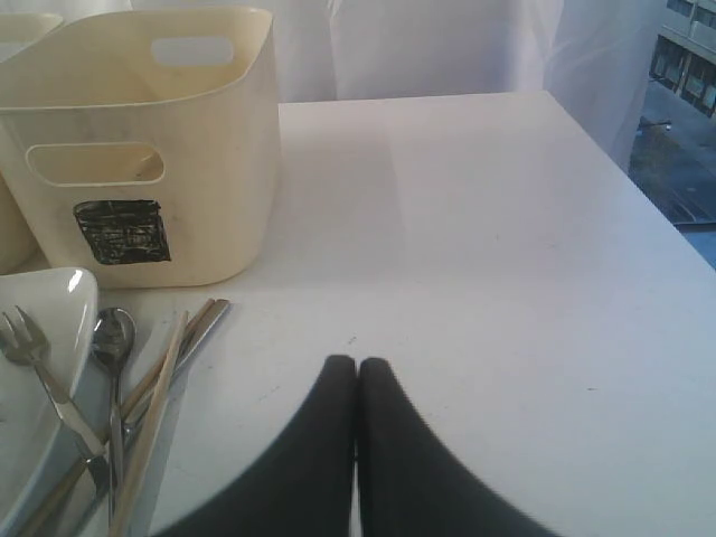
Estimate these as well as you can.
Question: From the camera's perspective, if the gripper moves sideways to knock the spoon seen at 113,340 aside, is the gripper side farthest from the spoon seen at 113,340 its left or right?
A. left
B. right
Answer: B. right

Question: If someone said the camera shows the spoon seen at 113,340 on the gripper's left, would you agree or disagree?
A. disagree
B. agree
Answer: B. agree

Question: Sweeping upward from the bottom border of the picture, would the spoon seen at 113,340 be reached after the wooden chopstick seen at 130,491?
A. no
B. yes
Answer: B. yes

